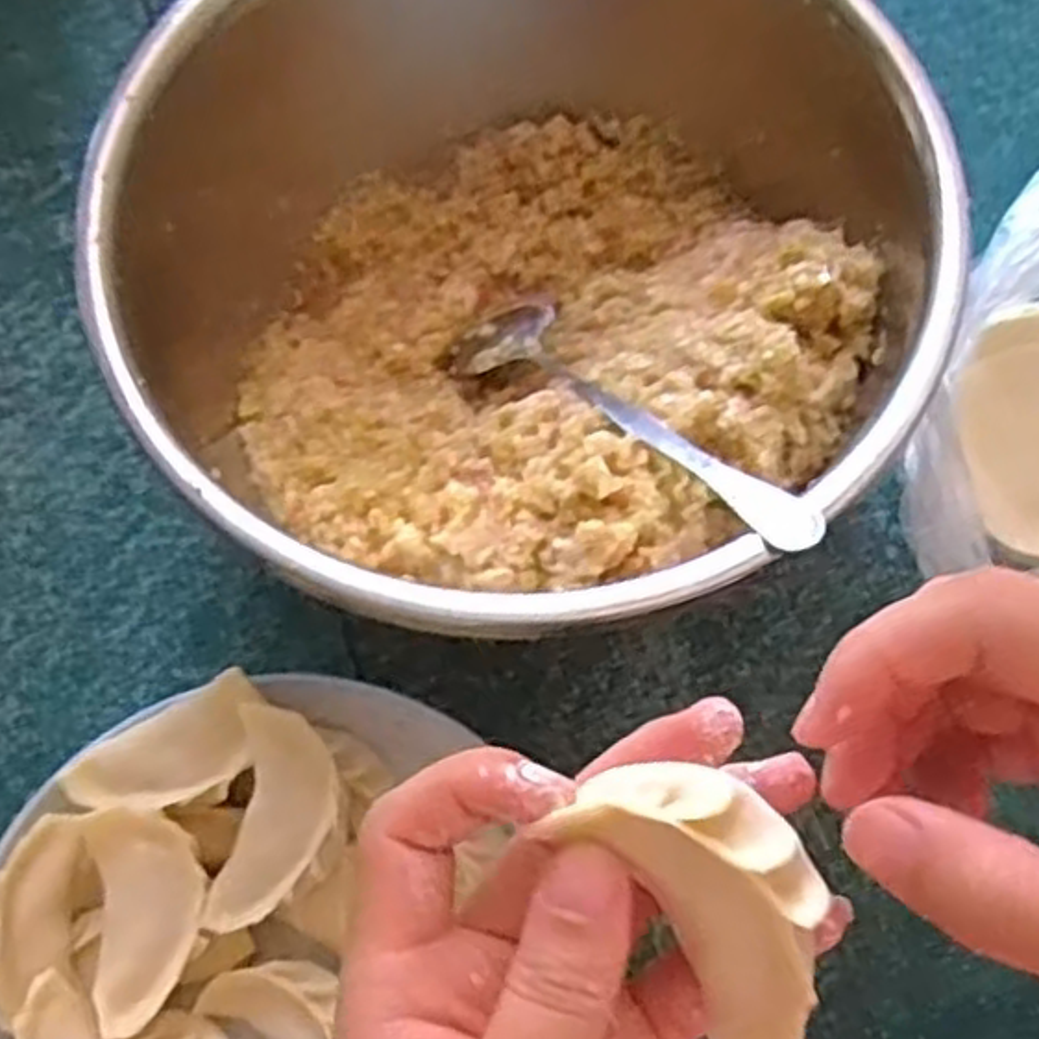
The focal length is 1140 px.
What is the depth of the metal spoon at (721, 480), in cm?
35.7
